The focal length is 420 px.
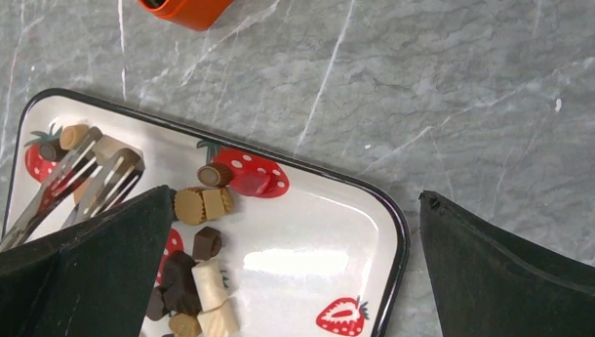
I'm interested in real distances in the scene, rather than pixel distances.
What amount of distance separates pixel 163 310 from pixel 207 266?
61 mm

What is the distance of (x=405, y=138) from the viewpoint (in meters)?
0.304

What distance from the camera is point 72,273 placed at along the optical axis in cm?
9.1

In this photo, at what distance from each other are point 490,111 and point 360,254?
0.138 metres

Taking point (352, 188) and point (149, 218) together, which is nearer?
point (149, 218)

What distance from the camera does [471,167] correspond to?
0.293m

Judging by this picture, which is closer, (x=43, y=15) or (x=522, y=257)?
(x=522, y=257)

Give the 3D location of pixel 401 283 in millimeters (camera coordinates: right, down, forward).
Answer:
(77, 85, 317)

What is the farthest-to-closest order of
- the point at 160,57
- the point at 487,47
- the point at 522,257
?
the point at 160,57
the point at 487,47
the point at 522,257

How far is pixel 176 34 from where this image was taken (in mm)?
347

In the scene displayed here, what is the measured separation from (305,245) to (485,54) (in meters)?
0.190

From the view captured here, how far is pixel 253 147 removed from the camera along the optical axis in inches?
12.70

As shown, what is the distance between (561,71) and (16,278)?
0.307m

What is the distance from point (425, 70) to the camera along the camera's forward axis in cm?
29.4

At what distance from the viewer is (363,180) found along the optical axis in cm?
31.6

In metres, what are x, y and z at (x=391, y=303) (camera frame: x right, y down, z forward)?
(0.067, 0.095, 0.304)

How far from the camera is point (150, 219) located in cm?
13.3

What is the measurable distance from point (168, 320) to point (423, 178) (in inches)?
9.81

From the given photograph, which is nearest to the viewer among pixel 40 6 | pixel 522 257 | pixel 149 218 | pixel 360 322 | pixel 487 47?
pixel 522 257

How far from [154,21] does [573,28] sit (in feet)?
1.030

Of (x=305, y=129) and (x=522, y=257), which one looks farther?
(x=305, y=129)

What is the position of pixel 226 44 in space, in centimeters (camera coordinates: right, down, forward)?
(-5.6, -9.9, 33.5)

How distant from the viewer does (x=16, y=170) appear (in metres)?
0.391
